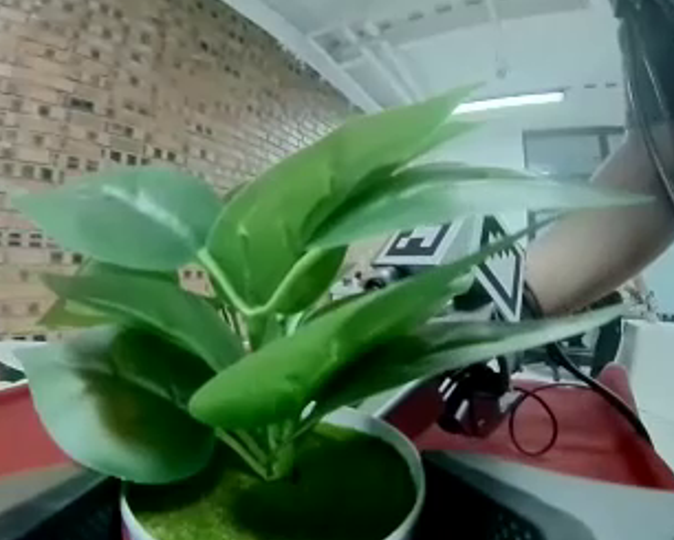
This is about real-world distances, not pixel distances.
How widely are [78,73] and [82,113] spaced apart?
18.6cm

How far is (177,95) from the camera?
1.50 meters

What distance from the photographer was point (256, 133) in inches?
80.05

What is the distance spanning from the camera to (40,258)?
37.76 inches

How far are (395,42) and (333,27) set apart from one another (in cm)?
60.9

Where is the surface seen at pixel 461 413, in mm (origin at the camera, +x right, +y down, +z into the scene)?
(91, 100, 226)

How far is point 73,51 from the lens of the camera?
102.1 centimetres

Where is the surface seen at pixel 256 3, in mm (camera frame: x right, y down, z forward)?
(-496, -1920, 2015)

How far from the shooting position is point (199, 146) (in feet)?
5.38

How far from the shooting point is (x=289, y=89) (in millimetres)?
2345

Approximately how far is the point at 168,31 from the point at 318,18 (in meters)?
1.60

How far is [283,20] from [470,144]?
294.8 cm

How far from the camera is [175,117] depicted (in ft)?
4.92

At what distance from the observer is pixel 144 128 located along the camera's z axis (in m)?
1.35

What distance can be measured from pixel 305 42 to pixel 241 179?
1.51 meters

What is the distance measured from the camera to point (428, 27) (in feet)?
8.49

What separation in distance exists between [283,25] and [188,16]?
94.9 centimetres

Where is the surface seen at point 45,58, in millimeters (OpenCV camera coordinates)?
(-1123, -895, 918)
